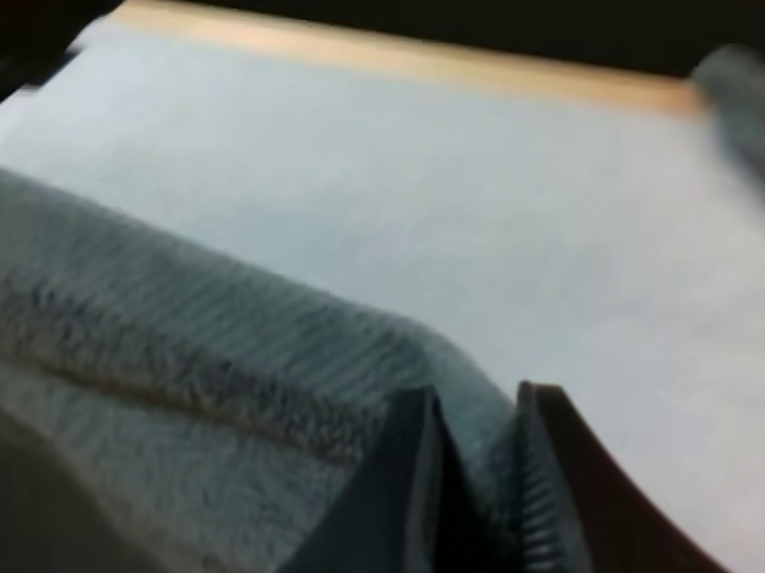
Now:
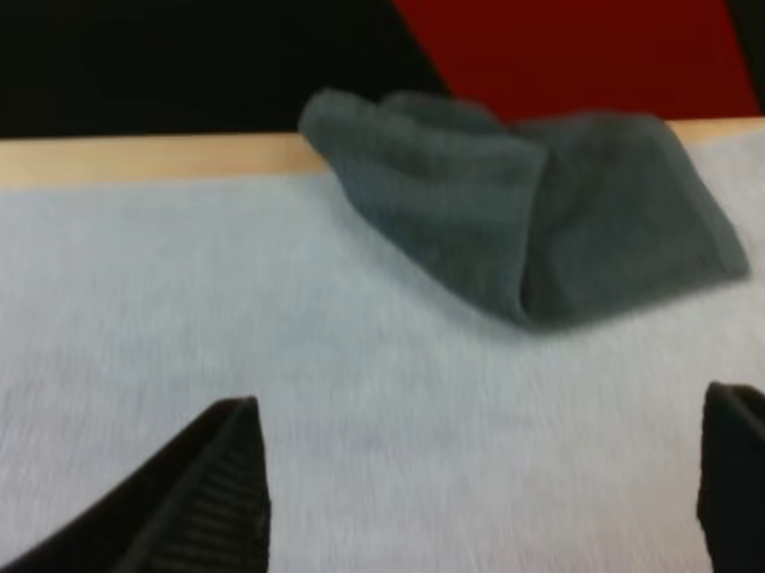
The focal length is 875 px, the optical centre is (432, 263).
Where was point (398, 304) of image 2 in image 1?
[741, 234]
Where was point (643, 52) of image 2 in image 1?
out of view
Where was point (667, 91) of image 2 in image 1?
out of view
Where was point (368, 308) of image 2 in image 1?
[713, 231]
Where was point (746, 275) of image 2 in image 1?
out of view
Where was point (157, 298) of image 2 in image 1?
[540, 185]
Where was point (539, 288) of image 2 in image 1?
out of view
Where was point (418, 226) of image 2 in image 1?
out of view
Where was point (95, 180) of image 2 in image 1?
[511, 91]
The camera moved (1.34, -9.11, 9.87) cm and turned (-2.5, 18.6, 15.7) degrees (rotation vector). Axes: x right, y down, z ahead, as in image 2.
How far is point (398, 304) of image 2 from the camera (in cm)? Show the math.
Match in image 1: (741, 234)
Lens distortion: small
Corrected for the turn = (741, 234) rotated by (2.5, -18.6, -15.7) degrees = (426, 158)
Shift in y = 158 - 304 = -146 px
Pixels from centre = 158 - 263 = -105 px
Depth = (focal length · move down - pixels from centre · move ahead) / shift = (875 · (-9.11) - (-105) · 9.87) / (-146) = (-7971.25 - (-1036.35)) / (-146) = -6934.9 / (-146) = 47.5 cm
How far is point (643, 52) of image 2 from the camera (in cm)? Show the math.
Match in image 1: out of view, so can't triangulate
Depth ≈ 81.4 cm
